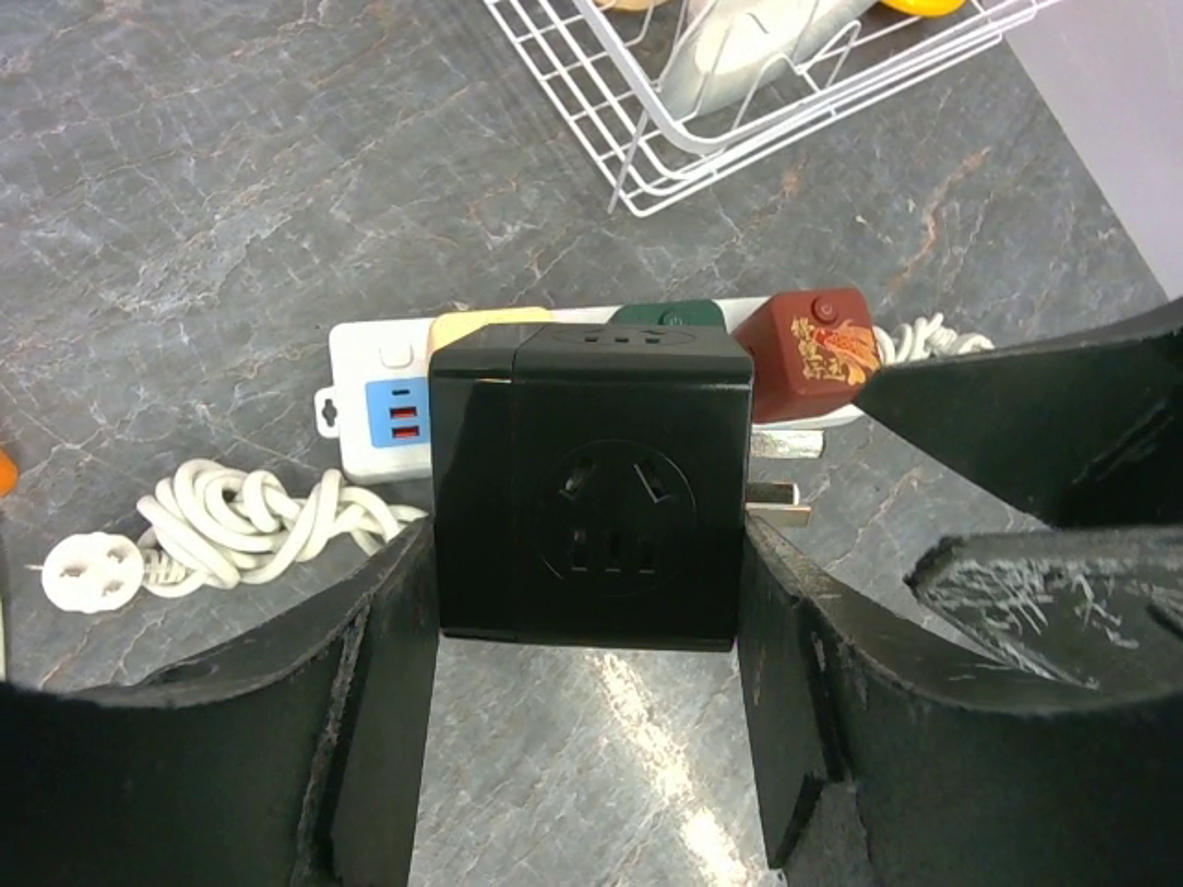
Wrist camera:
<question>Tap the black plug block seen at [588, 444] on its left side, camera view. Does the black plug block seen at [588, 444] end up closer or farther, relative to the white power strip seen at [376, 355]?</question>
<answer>farther</answer>
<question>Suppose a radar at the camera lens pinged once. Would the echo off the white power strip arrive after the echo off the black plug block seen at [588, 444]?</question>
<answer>yes</answer>
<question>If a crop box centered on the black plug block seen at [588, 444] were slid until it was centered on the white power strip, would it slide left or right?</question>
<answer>left</answer>
